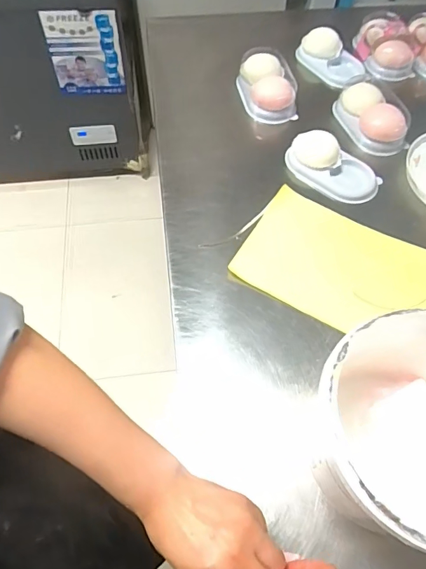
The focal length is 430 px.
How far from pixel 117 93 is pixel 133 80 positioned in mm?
76

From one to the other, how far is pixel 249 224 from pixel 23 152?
1.240 metres

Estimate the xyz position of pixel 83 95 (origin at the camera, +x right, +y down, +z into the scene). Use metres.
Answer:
(-0.405, -0.592, 1.344)

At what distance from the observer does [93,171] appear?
5.208 ft

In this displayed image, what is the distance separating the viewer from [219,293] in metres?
0.552

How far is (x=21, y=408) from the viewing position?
297mm

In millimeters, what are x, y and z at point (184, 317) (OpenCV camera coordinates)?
(-36, 42, 541)

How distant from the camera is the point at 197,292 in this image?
0.551 meters

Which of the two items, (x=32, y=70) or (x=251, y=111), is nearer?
(x=251, y=111)

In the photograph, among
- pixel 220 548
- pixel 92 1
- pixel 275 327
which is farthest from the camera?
pixel 92 1

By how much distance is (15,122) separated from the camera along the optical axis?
142.5 cm

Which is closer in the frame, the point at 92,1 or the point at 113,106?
the point at 92,1

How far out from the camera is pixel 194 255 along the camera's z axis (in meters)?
0.567

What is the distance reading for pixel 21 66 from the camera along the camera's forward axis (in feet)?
4.118

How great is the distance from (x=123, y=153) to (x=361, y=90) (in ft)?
3.400

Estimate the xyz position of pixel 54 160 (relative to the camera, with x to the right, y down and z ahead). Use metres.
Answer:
(-0.578, -0.453, 1.564)

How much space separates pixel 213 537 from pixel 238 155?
533 mm

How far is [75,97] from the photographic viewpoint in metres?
1.357

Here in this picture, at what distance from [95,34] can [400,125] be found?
88.0 cm

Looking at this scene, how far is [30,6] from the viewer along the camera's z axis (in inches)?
42.44

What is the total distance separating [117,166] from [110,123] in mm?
167

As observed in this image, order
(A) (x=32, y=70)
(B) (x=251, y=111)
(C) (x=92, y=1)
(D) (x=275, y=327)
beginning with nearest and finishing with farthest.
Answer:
(D) (x=275, y=327), (B) (x=251, y=111), (C) (x=92, y=1), (A) (x=32, y=70)

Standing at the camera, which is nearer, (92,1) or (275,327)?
(275,327)
